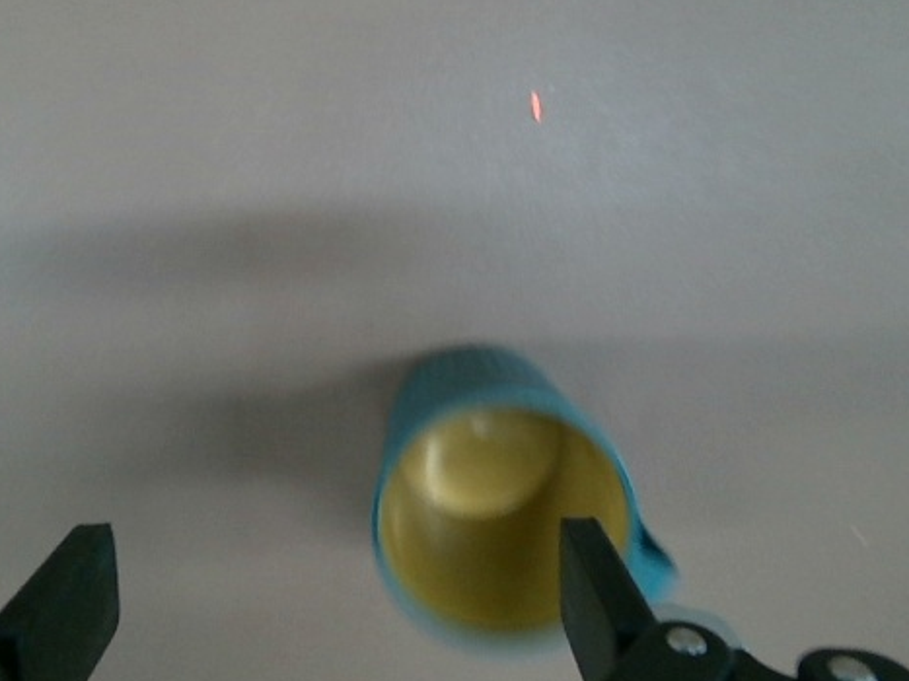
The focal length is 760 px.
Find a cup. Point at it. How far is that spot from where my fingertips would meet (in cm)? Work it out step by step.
Where the fingertips would meet: at (338, 534), depth ≈ 16.4 cm
Cup: at (493, 456), depth ≈ 31.9 cm
Ahead = object depth - fingertip depth = 31.9 - 16.4 = 15.5 cm
Right of the fingertips ≈ 5.5 cm
Down from the fingertips ≈ 2.4 cm
Distance = √(ahead² + right² + down²) = √(15.5² + 5.5² + 2.4²) = 16.6 cm
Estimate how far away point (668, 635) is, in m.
0.11
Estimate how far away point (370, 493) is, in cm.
32.7
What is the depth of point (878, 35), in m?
0.30
